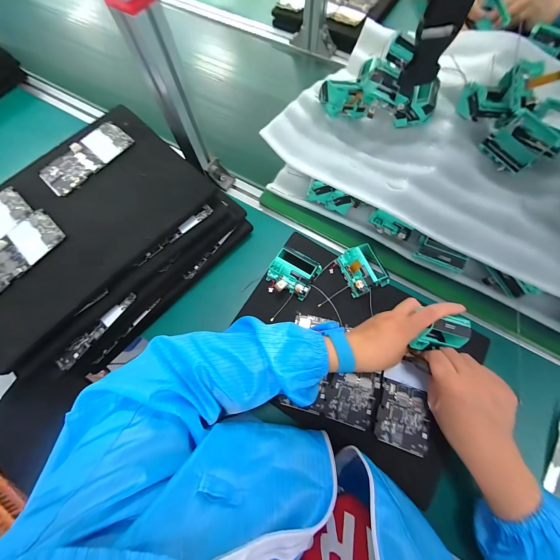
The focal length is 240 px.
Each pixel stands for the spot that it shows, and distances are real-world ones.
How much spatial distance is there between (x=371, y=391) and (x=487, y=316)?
0.227 m

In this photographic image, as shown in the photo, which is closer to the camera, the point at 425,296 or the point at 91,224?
the point at 91,224

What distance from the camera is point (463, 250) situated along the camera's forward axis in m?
0.344

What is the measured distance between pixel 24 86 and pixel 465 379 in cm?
104.9

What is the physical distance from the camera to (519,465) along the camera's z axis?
0.246 meters

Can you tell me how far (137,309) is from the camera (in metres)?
0.352

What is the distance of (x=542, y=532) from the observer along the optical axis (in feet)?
0.735

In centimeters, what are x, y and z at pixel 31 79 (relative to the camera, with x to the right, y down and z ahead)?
(-61.1, -49.3, 59.4)

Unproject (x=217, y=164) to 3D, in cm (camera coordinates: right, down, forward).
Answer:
(-11.9, -22.1, 46.4)

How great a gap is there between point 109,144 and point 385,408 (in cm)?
54.9

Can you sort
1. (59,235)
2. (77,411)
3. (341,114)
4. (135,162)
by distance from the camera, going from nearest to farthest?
1. (77,411)
2. (59,235)
3. (135,162)
4. (341,114)

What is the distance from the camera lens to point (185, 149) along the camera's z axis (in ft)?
1.367

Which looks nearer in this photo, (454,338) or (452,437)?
(452,437)

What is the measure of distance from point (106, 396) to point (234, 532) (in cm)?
17.1

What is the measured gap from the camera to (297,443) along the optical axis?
0.267 metres

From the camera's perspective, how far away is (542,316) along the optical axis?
1.216 feet

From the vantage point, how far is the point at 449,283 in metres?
0.399

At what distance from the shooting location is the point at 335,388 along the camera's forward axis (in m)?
0.342

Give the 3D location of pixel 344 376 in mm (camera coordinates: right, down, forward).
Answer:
(92, 137, 346)

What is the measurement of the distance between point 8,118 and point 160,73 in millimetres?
587

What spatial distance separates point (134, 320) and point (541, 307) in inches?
24.03

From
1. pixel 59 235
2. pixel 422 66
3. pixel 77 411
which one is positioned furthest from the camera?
pixel 59 235

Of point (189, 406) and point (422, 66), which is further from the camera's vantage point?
point (189, 406)
